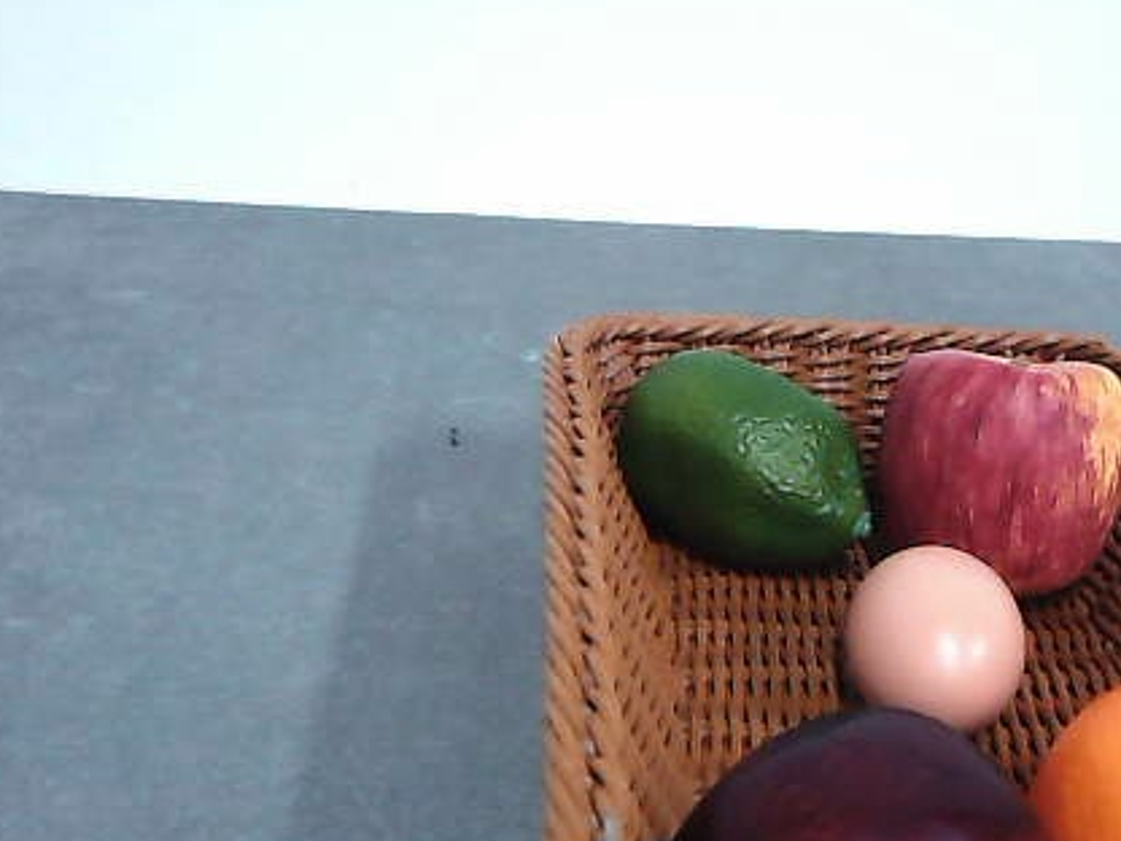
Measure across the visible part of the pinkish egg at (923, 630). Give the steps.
Real size ≈ 4.5 cm
Endpoints: (847, 608), (1025, 660)
Size in pixels = √((1025 − 847)² + (660 − 608)²) = 185 px
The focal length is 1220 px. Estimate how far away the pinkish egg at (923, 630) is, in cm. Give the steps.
Distance = focal length × real size / size in pixels = 1220 × 4.5 / 185 = 29.7 cm
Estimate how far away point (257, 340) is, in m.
0.53
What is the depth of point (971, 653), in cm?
28.5
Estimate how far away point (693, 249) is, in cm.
68.0
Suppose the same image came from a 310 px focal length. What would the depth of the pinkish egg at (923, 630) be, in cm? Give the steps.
Distance = focal length × real size / size in pixels = 310 × 4.5 / 185 = 7.5 cm
